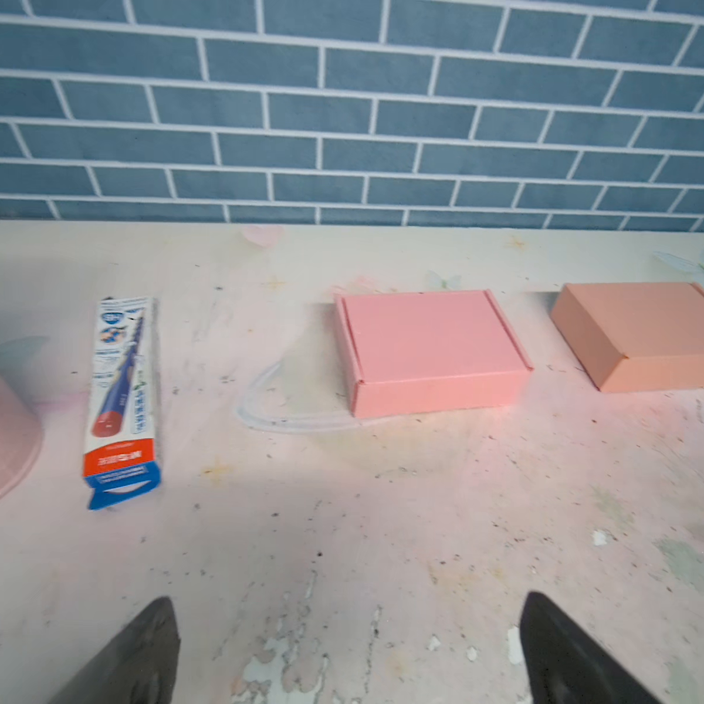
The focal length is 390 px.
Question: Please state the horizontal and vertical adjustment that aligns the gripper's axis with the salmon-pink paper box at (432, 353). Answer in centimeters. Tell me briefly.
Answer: Go 7.7 centimeters to the right and 4.0 centimeters down.

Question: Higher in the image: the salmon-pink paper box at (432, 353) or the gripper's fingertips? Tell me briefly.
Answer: The salmon-pink paper box at (432, 353) is higher in the image.

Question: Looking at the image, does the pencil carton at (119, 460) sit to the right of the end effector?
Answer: no

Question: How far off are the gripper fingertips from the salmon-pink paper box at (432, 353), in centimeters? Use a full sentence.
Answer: The salmon-pink paper box at (432, 353) sits 26.1 centimeters from the gripper's fingertips.

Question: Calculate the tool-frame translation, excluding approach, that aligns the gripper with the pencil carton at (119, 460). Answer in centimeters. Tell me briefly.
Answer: Go 15.8 centimeters to the left and 8.4 centimeters down.

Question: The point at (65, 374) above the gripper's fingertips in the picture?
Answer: Yes.

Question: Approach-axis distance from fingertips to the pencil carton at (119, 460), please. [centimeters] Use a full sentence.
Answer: Along the gripper's pointing direction, the pencil carton at (119, 460) lies ahead of the fingertips by 17.0 centimeters.

